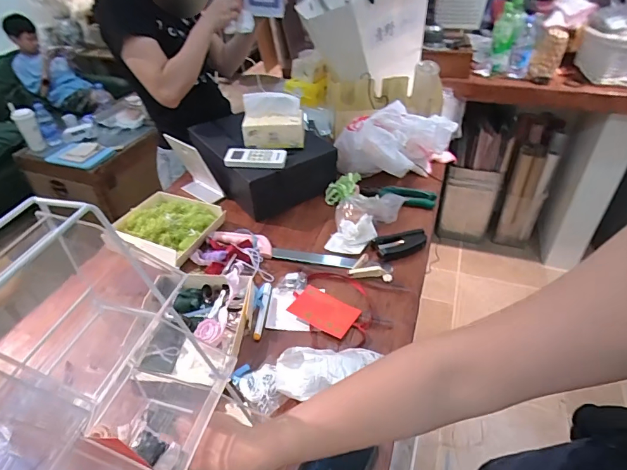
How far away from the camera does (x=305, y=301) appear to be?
758mm

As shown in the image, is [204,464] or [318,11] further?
[318,11]

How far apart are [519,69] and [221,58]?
3.347 feet

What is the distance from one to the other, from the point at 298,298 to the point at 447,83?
42.12 inches

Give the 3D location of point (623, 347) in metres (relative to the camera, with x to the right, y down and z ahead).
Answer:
(0.198, 0.072, 0.262)

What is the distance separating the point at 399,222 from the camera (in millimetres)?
939

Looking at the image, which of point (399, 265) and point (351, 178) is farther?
point (351, 178)

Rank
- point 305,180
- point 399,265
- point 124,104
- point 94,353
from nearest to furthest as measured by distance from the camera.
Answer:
point 94,353 < point 399,265 < point 305,180 < point 124,104

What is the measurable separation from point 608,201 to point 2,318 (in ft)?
8.316

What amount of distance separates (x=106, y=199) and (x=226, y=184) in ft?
3.886

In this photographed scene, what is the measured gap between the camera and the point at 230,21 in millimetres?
1090

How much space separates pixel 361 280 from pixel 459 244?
143.5 centimetres

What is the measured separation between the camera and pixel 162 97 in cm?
103.4

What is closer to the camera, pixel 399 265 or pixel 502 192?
pixel 399 265

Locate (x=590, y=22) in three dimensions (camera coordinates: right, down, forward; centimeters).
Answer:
(92.6, -71.0, 136.9)

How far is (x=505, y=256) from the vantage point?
2.074m

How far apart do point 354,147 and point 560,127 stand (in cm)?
129.4

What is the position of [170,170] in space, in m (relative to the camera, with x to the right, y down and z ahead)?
(-0.431, -0.193, 1.231)

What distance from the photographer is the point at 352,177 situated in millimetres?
1003

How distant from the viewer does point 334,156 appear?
991 millimetres

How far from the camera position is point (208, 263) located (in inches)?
33.10

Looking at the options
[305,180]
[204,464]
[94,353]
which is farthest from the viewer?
[305,180]

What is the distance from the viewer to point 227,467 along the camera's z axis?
17.00 inches
